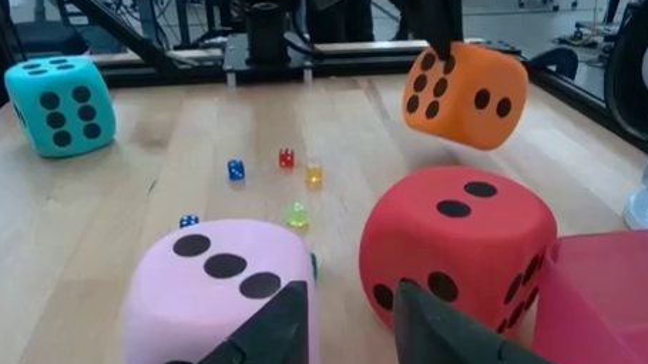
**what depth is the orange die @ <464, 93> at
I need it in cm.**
38.3 cm

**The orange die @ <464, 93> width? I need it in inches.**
4.1 in

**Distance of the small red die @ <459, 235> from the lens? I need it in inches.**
8.4 in

